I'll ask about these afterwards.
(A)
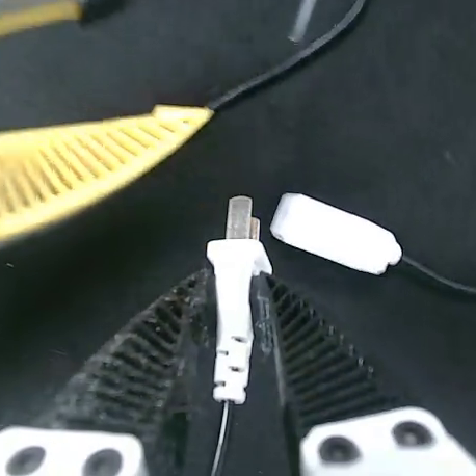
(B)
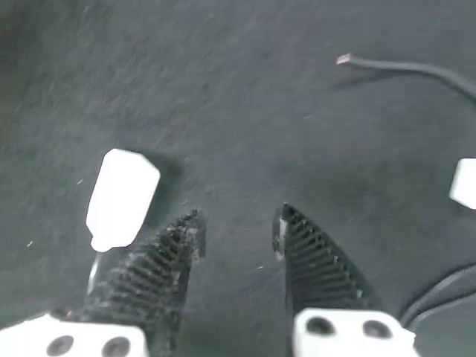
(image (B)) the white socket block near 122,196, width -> 3.4 cm
